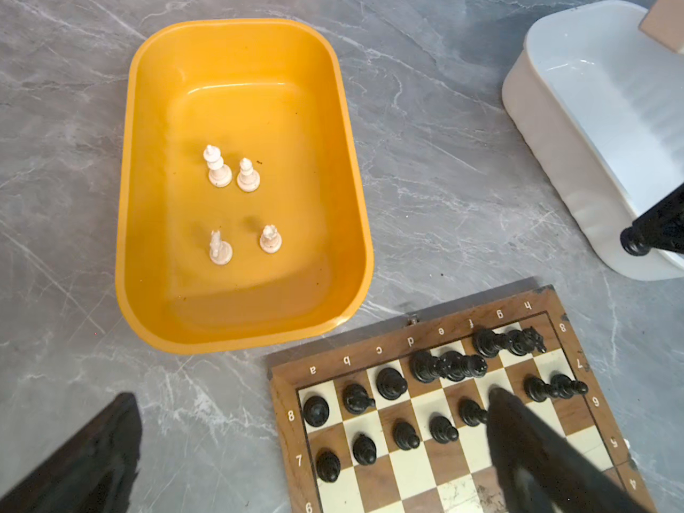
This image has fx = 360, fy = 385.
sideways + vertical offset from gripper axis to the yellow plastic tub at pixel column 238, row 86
72 mm to the left, 29 mm up
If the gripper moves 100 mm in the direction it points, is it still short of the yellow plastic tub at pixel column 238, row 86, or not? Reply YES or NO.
YES
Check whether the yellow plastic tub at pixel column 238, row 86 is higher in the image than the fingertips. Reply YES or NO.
YES
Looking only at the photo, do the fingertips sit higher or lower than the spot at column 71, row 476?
higher
